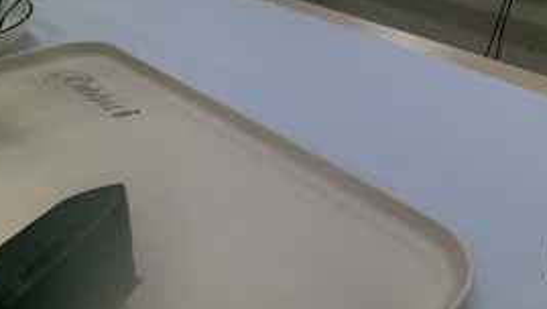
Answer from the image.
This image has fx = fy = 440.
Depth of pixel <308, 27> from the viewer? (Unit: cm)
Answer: Roughly 48.6 centimeters from the viewpoint.
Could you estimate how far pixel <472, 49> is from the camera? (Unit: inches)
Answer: It's 54.3 inches away.
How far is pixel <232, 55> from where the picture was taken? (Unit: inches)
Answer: About 16.4 inches.
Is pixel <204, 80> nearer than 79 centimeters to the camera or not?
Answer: yes
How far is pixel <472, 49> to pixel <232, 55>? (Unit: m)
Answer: I get 1.200 meters.
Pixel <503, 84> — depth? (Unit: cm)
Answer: Roughly 38.3 centimeters.
